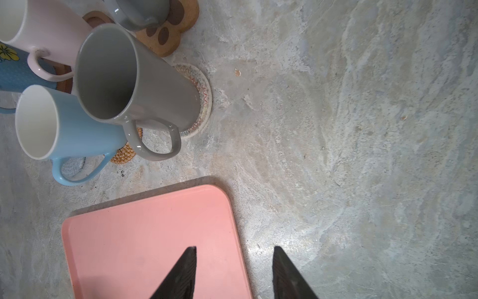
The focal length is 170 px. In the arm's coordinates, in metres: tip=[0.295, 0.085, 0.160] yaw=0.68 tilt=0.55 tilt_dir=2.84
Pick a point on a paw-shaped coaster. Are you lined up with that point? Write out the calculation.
Paw-shaped coaster: at (161, 38)
Where the gripper would land: (262, 197)
Error right in the image ~ -0.154 m
Error up in the image ~ 0.228 m
Image right, in the arm's axes = (cos(yaw), sin(yaw)) = (cos(0.68), sin(0.68)) = (0.778, 0.629)
Image up, in the arm's axes = (-sin(yaw), cos(yaw)) = (-0.629, 0.778)
Move = error right * image right + error up * image up = -0.154 * (0.778, 0.629) + 0.228 * (-0.629, 0.778) = (-0.263, 0.081) m
Goal = tip + move = (0.295, 0.085) + (-0.263, 0.081) = (0.032, 0.166) m
Distance to move = sqrt((-0.263)**2 + 0.081**2) = 0.275 m
Lined up (within 0.02 m)? 0.275 >= 0.02, so no
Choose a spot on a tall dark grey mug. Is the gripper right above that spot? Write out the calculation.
Tall dark grey mug: at (117, 78)
Where the gripper would land: (262, 197)
Error right in the image ~ -0.155 m
Error up in the image ~ 0.139 m
Image right, in the arm's axes = (cos(yaw), sin(yaw)) = (cos(0.68), sin(0.68)) = (0.778, 0.629)
Image up, in the arm's axes = (-sin(yaw), cos(yaw)) = (-0.629, 0.778)
Move = error right * image right + error up * image up = -0.155 * (0.778, 0.629) + 0.139 * (-0.629, 0.778) = (-0.208, 0.011) m
Goal = tip + move = (0.295, 0.085) + (-0.208, 0.011) = (0.087, 0.096) m
Distance to move = sqrt((-0.208)**2 + 0.011**2) = 0.208 m
Lined up (within 0.02 m)? 0.208 >= 0.02, so no
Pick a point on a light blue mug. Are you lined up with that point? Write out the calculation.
Light blue mug: at (58, 134)
Where the gripper would land: (262, 197)
Error right in the image ~ -0.216 m
Error up in the image ~ 0.080 m
Image right, in the arm's axes = (cos(yaw), sin(yaw)) = (cos(0.68), sin(0.68)) = (0.778, 0.629)
Image up, in the arm's axes = (-sin(yaw), cos(yaw)) = (-0.629, 0.778)
Move = error right * image right + error up * image up = -0.216 * (0.778, 0.629) + 0.080 * (-0.629, 0.778) = (-0.218, -0.074) m
Goal = tip + move = (0.295, 0.085) + (-0.218, -0.074) = (0.077, 0.011) m
Distance to move = sqrt((-0.218)**2 + (-0.074)**2) = 0.230 m
Lined up (within 0.02 m)? 0.230 >= 0.02, so no
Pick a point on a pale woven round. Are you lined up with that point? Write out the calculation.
Pale woven round: at (125, 154)
Where the gripper would land: (262, 197)
Error right in the image ~ -0.243 m
Error up in the image ~ 0.061 m
Image right, in the arm's axes = (cos(yaw), sin(yaw)) = (cos(0.68), sin(0.68)) = (0.778, 0.629)
Image up, in the arm's axes = (-sin(yaw), cos(yaw)) = (-0.629, 0.778)
Move = error right * image right + error up * image up = -0.243 * (0.778, 0.629) + 0.061 * (-0.629, 0.778) = (-0.227, -0.105) m
Goal = tip + move = (0.295, 0.085) + (-0.227, -0.105) = (0.068, -0.020) m
Distance to move = sqrt((-0.227)**2 + (-0.105)**2) = 0.250 m
Lined up (within 0.02 m)? 0.250 >= 0.02, so no
